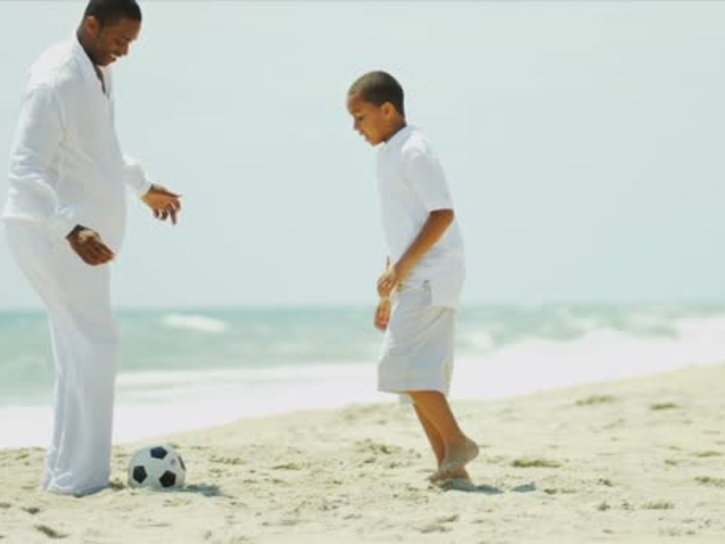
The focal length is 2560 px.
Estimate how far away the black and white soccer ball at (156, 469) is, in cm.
1010.2
